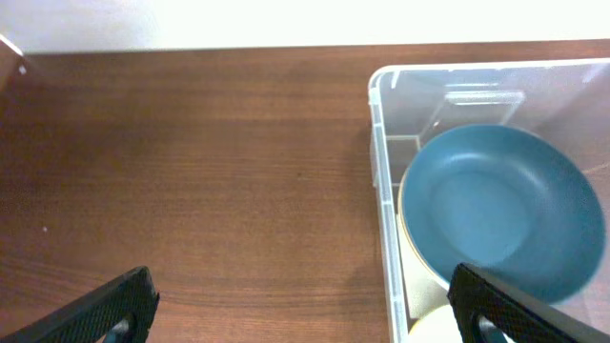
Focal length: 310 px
(1) Sideways move to line up with the blue bowl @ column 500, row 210, please. Report lengths in centimetres. Format: JSON Positive means right.
Solution: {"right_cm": 23.8}
(2) In the direction the gripper is pointing, how far off is the blue bowl in centimetres? Format: JSON
Solution: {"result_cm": 24.7}
